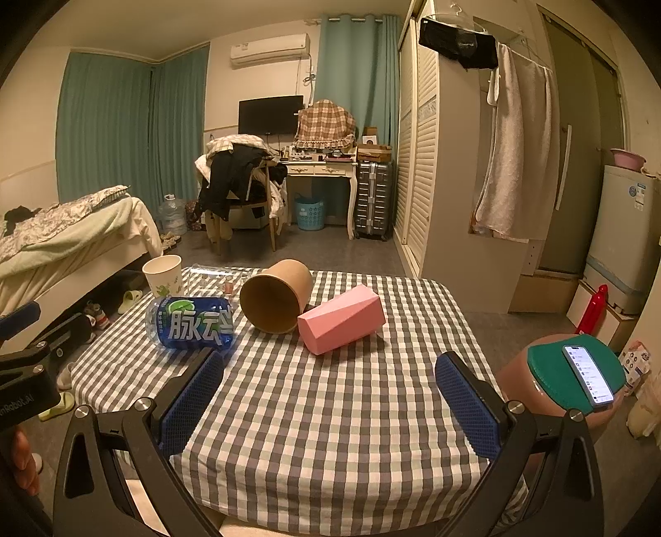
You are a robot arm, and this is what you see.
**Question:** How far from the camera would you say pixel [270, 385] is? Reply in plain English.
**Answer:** The z-distance from the camera to pixel [270, 385] is 250 mm.

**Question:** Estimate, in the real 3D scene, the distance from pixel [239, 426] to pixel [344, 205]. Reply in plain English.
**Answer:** The distance of pixel [239, 426] from pixel [344, 205] is about 2460 mm.

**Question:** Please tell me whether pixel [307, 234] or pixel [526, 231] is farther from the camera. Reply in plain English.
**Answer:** As for pixel [307, 234] and pixel [526, 231], the farther away is pixel [307, 234].

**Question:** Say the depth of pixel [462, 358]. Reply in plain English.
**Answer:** Pixel [462, 358] has a depth from the camera of 278 mm.

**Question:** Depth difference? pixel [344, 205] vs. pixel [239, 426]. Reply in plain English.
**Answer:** Subtracting the depth of pixel [239, 426] from that of pixel [344, 205] gives 2295 mm.

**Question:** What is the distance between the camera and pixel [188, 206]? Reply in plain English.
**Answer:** Along the camera's viewing axis, pixel [188, 206] is 2479 mm out.

